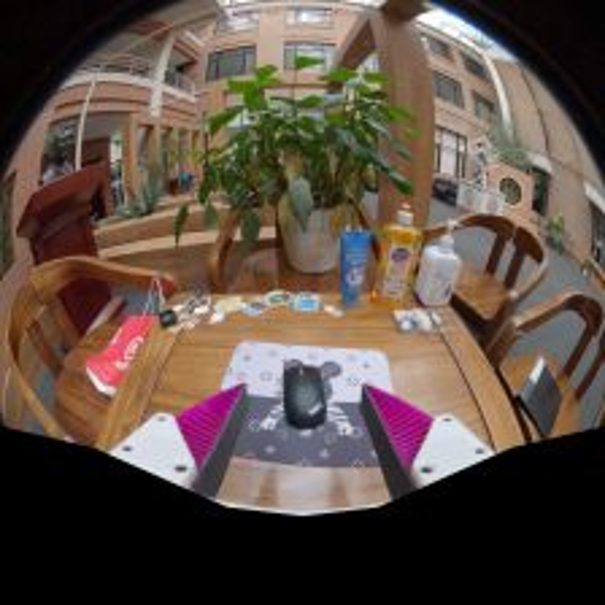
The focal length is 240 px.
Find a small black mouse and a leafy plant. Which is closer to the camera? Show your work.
Small black mouse: pixel (306, 406), depth ~ 27.3 cm
Leafy plant: pixel (287, 160), depth ~ 69.1 cm
Depths: 27.3 < 69.1
Closer to the camera: small black mouse
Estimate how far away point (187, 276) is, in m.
1.566
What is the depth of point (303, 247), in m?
0.872
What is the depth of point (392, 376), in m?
0.342
